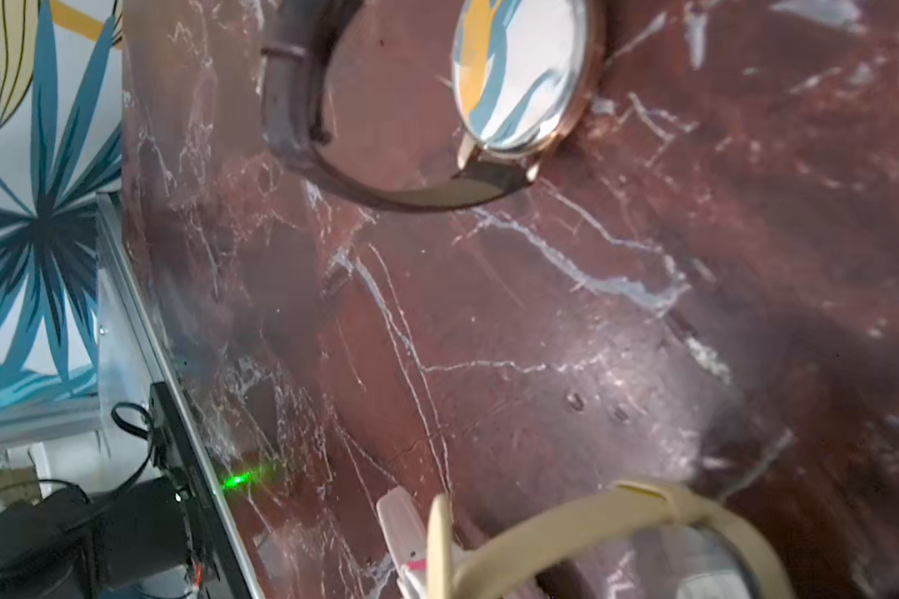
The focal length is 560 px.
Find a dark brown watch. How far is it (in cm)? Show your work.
Location: (526, 48)
Edges: (274, 25), (600, 70)
Apparent size = √((600 − 274)² + (70 − 25)²) = 329 px
Actual size ≈ 6.3 cm
Depth = focal length × actual size ÷ apparent size = 560 × 6.3 ÷ 329 = 10.7 cm
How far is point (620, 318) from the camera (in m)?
0.124
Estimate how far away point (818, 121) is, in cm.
9.0
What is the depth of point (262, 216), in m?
0.259
